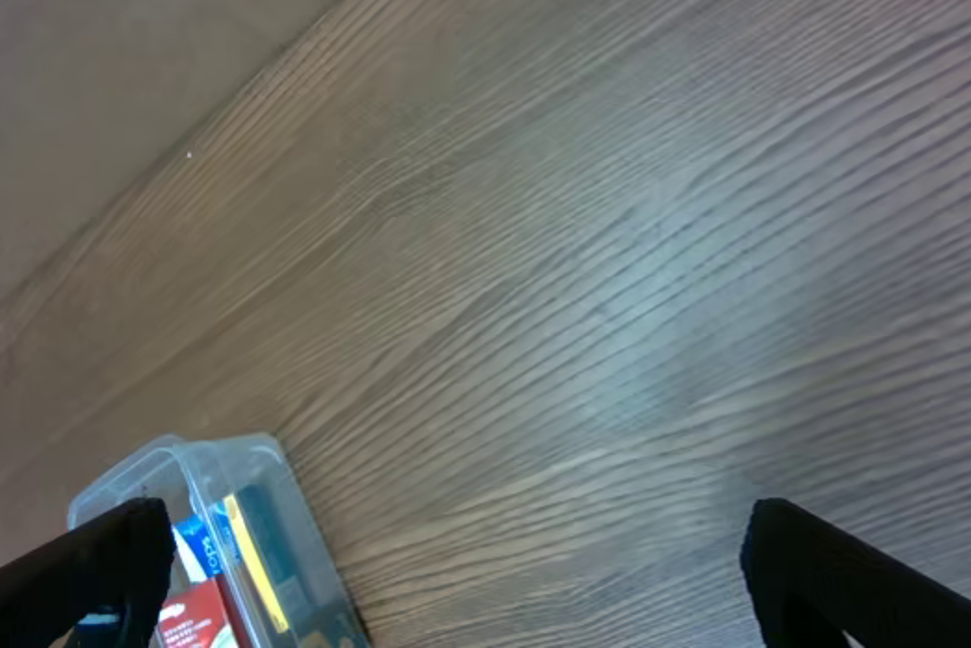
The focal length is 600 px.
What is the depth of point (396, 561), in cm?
42.9
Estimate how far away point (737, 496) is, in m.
0.336
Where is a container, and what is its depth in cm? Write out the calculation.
Position in the image: (221, 478)
Edge pixels: (130, 455), (354, 609)
Apparent size = √((354 − 130)² + (609 − 455)²) = 272 px
Real size ≈ 19.4 cm
Distance = focal length × real size / apparent size = 600 × 19.4 / 272 = 42.8 cm
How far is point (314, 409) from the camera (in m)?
0.460
